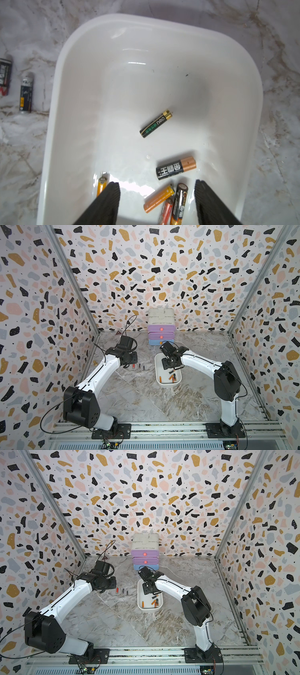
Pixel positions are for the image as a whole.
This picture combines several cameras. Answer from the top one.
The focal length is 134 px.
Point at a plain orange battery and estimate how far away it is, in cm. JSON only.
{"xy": [158, 198], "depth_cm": 16.8}
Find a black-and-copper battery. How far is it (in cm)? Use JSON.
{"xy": [176, 167], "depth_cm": 16.4}
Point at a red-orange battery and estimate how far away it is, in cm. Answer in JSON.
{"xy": [164, 215], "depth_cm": 16.8}
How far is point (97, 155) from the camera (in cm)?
17.0
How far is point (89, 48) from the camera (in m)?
0.114
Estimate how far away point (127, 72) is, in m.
0.166
